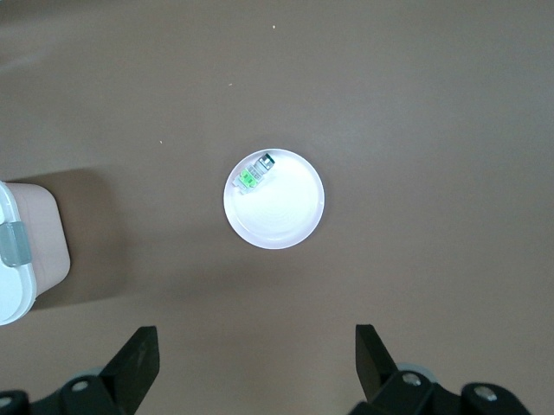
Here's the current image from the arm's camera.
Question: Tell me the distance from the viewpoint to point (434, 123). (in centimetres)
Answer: It's about 61.1 cm away.

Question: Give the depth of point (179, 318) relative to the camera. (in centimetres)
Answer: The camera is 65.9 cm from point (179, 318).

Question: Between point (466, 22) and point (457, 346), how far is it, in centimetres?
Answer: 60.7 cm

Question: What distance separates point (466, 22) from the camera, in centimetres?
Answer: Looks like 59.3 cm.

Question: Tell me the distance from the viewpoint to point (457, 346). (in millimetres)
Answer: About 652 mm.

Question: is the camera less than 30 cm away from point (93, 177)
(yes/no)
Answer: no

